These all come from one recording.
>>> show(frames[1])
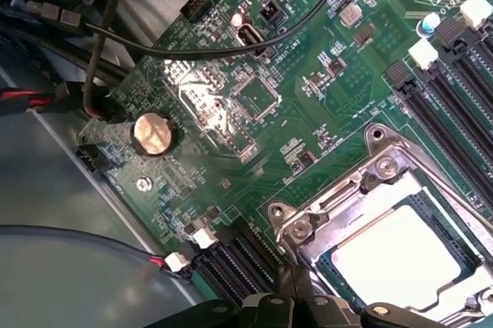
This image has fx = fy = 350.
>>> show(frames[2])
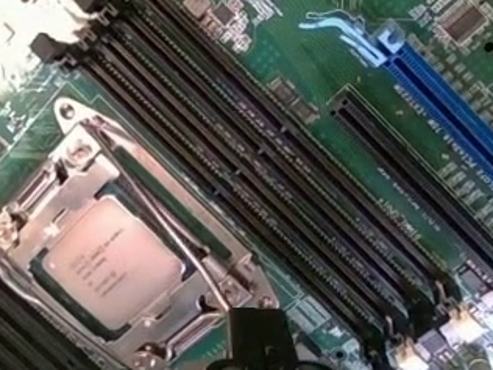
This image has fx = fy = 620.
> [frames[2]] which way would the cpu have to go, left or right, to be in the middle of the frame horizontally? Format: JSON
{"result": "right"}
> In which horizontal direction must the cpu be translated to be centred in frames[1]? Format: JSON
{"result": "left"}
